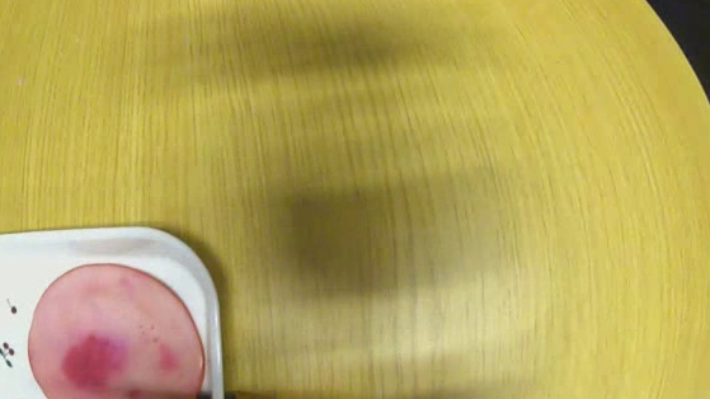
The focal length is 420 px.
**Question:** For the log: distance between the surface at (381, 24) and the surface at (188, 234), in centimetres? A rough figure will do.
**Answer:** 13

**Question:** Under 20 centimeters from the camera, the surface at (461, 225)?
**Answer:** yes

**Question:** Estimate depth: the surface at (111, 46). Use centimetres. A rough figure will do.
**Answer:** 17

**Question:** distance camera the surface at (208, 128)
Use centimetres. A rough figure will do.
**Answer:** 16

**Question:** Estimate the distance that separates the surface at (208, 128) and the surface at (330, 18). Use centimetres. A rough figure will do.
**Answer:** 8

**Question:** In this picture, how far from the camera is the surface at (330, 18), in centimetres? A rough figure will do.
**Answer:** 17

